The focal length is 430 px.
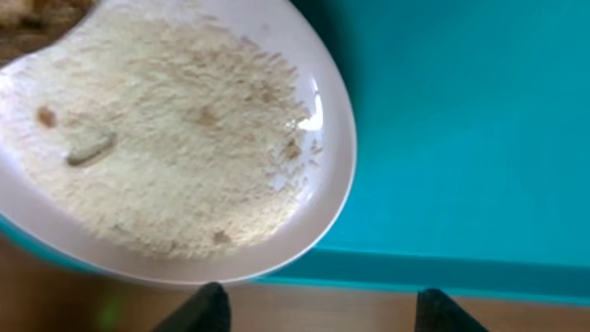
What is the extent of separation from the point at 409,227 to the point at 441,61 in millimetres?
97

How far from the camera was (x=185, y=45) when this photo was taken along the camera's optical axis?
0.573ft

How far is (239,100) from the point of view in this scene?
0.610 ft

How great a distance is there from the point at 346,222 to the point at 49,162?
153 millimetres

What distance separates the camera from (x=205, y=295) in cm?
8.6

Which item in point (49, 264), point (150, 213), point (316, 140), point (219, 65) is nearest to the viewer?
point (219, 65)

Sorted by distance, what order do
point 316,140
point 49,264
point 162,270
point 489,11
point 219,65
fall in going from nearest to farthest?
1. point 489,11
2. point 219,65
3. point 316,140
4. point 162,270
5. point 49,264

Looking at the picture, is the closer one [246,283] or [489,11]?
[489,11]

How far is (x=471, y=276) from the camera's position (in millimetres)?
245

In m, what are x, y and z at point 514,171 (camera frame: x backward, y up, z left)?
(-0.200, -0.003, -0.106)

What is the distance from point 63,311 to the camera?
321mm

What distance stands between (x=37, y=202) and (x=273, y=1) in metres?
0.169

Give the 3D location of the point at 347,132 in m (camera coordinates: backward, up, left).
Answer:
(-0.177, 0.014, -0.022)

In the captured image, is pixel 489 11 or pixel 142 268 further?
pixel 142 268

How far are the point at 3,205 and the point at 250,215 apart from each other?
0.123 m

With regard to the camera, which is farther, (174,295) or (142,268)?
(174,295)

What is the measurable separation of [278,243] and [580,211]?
0.158m

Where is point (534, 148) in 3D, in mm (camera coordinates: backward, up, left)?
(-191, 8, -111)

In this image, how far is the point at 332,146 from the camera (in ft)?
0.633

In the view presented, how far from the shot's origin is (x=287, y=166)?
20.9 cm

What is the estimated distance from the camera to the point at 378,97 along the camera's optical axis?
185 mm

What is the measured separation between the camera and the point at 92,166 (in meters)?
0.217

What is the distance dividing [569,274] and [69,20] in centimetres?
27.6
